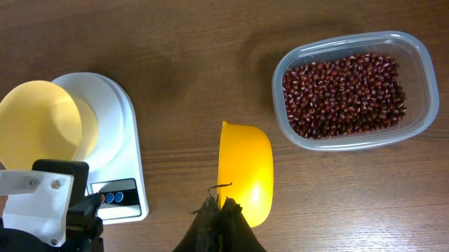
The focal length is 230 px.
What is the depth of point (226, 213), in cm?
7.8
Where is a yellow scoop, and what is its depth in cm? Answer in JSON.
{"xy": [49, 129], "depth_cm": 31.5}
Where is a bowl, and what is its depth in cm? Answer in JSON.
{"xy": [396, 44], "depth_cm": 24.4}
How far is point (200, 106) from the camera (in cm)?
33.5
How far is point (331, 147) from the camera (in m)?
0.240
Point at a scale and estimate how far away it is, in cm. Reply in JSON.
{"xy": [114, 161], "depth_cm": 31.9}
